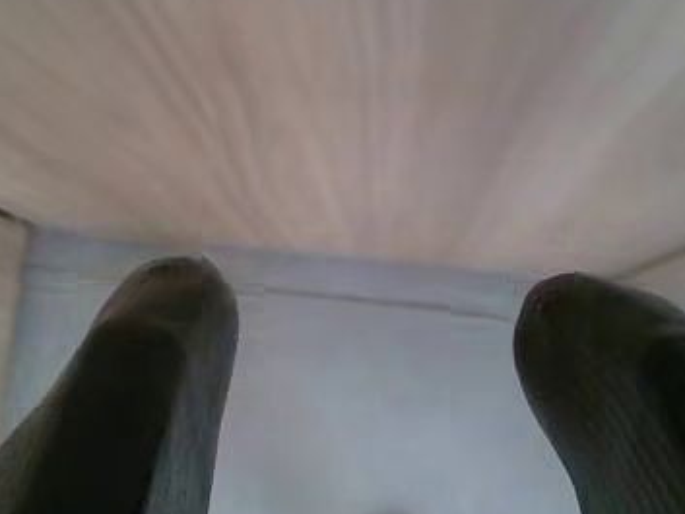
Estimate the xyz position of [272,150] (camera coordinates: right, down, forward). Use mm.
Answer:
(-31, -47, 339)

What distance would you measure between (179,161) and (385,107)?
138mm

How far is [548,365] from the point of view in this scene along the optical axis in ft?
0.316

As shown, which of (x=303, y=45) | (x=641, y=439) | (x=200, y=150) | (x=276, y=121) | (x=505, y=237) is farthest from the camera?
(x=505, y=237)

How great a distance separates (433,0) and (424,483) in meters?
0.536

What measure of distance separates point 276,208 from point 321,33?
0.824ft

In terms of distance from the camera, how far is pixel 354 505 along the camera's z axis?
65.4 centimetres

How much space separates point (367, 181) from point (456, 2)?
0.195 metres

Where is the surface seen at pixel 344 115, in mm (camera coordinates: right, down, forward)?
(1, -51, 278)

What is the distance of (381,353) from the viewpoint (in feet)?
2.207

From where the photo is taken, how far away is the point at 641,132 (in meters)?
0.258

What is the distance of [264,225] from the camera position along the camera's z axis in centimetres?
53.0

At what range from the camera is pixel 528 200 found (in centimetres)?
37.7

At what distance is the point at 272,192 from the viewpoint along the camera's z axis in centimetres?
41.4

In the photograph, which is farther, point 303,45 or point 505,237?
point 505,237

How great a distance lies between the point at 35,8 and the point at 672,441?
20.1 centimetres

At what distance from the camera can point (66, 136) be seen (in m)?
0.341

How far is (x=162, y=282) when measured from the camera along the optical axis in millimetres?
89

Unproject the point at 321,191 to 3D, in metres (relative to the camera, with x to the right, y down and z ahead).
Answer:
(-0.011, -0.035, 0.403)

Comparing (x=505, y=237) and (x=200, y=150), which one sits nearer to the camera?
(x=200, y=150)

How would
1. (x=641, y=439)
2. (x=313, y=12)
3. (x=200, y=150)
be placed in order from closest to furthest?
(x=641, y=439) < (x=313, y=12) < (x=200, y=150)

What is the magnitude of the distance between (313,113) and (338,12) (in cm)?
9.0
